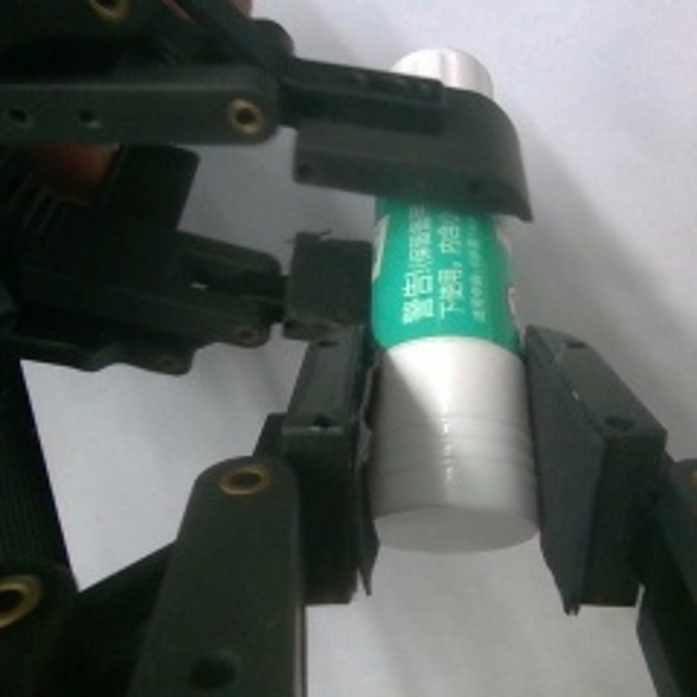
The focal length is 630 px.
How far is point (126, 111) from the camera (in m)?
0.09
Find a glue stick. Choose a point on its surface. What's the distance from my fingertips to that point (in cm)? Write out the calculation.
Where the fingertips would meet: pixel (432, 384), depth ≈ 11.2 cm
Glue stick: pixel (448, 471), depth ≈ 7.3 cm
Forward = object depth - fingertip depth = 7.3 - 11.2 = -3.9 cm
Right of the fingertips ≈ -0.1 cm
Down from the fingertips ≈ 0.8 cm
Straight-line distance = √(forward² + right² + down²) = √((-3.9)² + (-0.1)² + 0.8²) = 4.0 cm
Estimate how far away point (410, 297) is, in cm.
8.5
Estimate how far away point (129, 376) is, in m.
0.23
